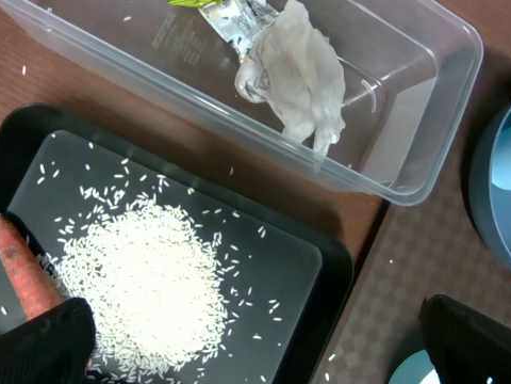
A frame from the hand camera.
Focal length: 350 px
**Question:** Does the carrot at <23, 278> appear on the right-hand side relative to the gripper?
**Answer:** no

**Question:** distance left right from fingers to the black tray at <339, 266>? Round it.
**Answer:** 7 centimeters to the right

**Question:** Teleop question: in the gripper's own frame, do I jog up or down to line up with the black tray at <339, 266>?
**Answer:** down

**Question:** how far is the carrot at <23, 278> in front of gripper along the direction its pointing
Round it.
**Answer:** 12 centimeters

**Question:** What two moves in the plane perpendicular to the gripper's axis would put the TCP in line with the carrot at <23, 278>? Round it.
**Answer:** 16 centimeters to the left / 9 centimeters down

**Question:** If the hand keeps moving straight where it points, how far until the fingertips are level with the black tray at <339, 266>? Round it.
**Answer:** 16 centimeters

